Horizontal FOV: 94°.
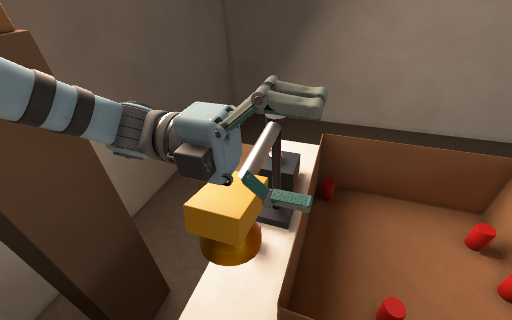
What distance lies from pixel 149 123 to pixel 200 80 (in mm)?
2222

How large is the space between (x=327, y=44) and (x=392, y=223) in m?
2.094

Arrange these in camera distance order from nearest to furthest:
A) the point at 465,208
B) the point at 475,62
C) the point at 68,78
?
the point at 465,208
the point at 68,78
the point at 475,62

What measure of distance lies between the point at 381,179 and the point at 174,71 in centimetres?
176.7

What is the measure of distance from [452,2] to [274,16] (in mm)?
1447

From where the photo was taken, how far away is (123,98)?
5.089 feet

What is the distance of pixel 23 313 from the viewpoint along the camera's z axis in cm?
121.1

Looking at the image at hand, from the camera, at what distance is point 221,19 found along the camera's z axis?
2508 millimetres

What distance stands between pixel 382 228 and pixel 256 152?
20.18 inches

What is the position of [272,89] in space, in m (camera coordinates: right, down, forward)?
(0.014, -0.062, 0.212)

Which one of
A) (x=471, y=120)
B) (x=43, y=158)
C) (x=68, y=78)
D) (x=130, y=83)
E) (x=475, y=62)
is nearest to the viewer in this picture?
(x=43, y=158)

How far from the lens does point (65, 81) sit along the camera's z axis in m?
1.214

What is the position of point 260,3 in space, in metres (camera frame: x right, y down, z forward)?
(0.044, -1.518, 2.343)

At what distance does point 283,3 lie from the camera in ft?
7.472

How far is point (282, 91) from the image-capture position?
0.219 m

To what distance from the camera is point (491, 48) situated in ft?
6.447

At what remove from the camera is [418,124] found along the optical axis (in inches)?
98.16

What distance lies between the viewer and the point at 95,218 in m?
0.825

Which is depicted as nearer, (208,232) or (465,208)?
(208,232)

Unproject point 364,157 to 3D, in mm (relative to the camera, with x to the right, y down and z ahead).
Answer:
(351, -8, 781)

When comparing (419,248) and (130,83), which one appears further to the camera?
(130,83)

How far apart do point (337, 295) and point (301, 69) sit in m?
2.385

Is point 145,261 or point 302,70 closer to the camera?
point 145,261
